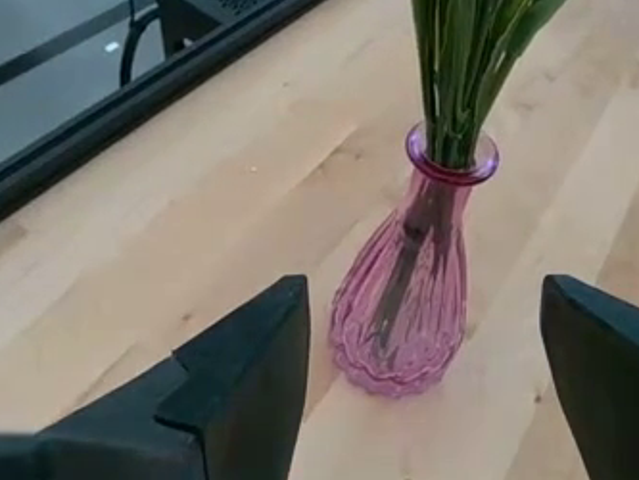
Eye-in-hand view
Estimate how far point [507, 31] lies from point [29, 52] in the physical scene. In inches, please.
~79.1 inches
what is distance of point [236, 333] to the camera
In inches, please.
~3.3 inches
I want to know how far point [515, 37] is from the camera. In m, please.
~0.191 metres
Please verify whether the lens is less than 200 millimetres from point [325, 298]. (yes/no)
no
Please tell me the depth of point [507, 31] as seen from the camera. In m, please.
~0.180 metres
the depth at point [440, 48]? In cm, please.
~19.1 centimetres
